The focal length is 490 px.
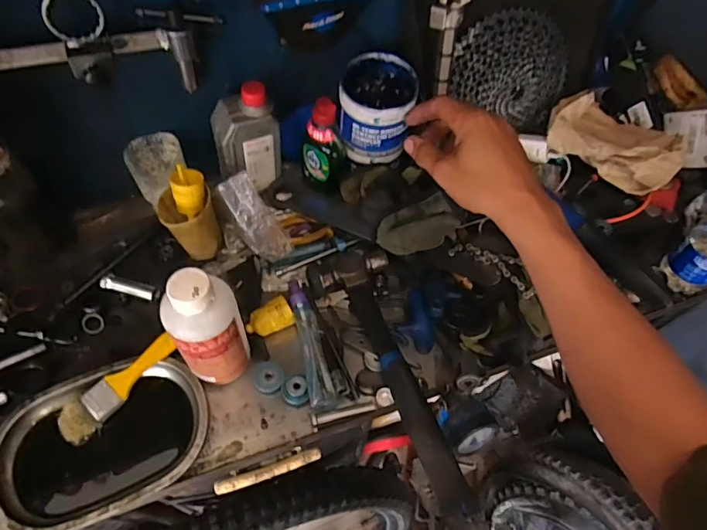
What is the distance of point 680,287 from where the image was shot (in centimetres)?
70.2

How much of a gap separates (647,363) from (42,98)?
662 mm

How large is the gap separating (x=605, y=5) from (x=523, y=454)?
2.895 feet

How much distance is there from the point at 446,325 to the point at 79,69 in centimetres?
49.8

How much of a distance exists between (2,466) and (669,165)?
885mm

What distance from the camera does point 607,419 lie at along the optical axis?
14.90 inches

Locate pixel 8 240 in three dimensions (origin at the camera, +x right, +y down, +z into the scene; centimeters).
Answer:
(-43.3, -3.1, 61.2)

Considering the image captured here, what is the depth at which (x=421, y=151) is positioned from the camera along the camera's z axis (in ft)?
1.50

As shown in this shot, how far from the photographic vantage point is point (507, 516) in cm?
114.7

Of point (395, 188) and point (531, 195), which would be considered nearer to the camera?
point (531, 195)

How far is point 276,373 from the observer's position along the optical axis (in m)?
0.59

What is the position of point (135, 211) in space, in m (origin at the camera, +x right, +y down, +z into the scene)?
(-0.326, -0.081, 0.731)

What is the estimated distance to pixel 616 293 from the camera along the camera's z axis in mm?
385

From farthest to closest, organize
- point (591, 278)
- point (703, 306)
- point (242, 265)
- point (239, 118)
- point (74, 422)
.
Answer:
1. point (703, 306)
2. point (242, 265)
3. point (239, 118)
4. point (74, 422)
5. point (591, 278)

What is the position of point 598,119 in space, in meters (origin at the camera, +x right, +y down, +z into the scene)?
(0.368, -0.219, 0.734)

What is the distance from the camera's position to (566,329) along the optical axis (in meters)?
0.40

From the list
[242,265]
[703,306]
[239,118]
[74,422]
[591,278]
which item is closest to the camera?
[591,278]

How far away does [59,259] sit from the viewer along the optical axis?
2.146ft

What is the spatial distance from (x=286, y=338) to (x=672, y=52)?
2.359 ft

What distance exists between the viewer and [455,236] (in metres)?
0.66

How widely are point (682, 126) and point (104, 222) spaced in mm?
855

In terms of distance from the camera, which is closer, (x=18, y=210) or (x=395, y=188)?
(x=18, y=210)

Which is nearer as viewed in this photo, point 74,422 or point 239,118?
point 74,422
